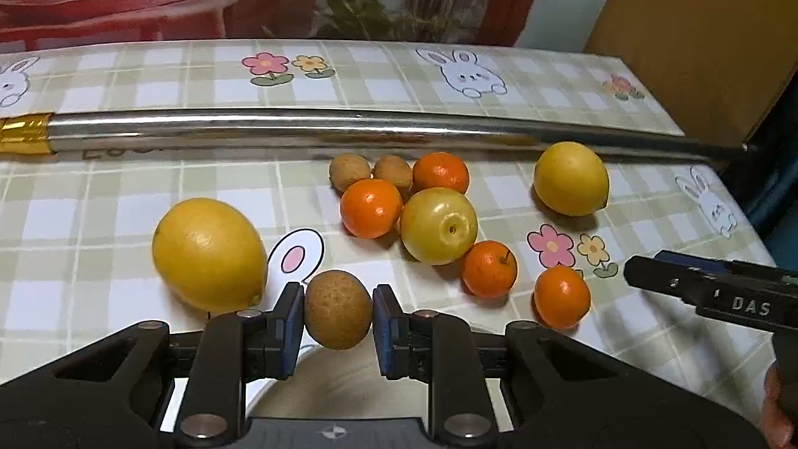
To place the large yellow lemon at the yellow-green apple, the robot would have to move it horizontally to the right in the image.
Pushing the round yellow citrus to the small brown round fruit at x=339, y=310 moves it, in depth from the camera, closer
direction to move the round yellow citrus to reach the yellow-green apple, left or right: left
